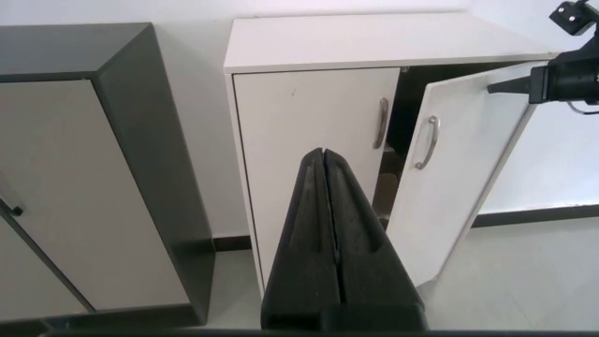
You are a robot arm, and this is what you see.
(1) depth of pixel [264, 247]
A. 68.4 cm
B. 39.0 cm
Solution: A
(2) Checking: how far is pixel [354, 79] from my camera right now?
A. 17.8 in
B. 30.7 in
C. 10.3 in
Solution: A
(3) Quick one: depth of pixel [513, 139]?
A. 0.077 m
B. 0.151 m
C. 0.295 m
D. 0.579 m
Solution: D
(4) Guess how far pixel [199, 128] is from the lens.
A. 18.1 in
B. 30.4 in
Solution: B
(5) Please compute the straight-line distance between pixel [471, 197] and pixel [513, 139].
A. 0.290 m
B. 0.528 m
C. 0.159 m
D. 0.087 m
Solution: C
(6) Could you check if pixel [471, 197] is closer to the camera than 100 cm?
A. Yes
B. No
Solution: A
